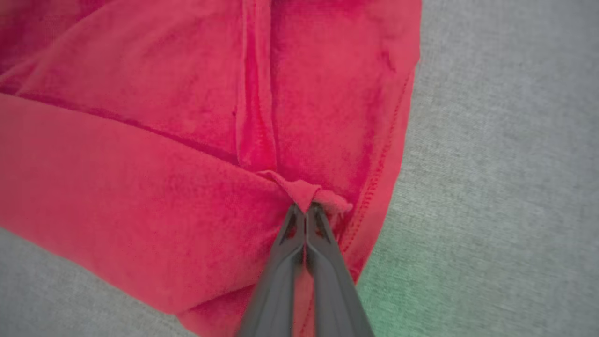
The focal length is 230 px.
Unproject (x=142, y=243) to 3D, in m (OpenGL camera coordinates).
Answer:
(-0.076, -0.028, -0.112)

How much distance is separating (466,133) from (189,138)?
0.149 meters

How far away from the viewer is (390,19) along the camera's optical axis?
0.132 meters

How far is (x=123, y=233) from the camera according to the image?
4.46 inches

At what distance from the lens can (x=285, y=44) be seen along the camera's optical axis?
0.442 feet

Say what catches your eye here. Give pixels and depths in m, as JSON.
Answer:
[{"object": "red pleat", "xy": [304, 190], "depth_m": 0.105}]

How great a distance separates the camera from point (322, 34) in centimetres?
13.5

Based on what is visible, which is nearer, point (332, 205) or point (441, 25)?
point (332, 205)

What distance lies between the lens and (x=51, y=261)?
0.417 ft

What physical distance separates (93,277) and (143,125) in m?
0.088

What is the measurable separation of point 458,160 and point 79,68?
22.5 cm

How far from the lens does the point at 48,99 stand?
0.437ft

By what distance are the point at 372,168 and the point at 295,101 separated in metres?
0.055

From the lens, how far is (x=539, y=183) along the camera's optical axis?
0.116m

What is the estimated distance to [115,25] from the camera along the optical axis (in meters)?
0.137

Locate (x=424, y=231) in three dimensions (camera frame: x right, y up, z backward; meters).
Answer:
(0.062, -0.023, -0.114)
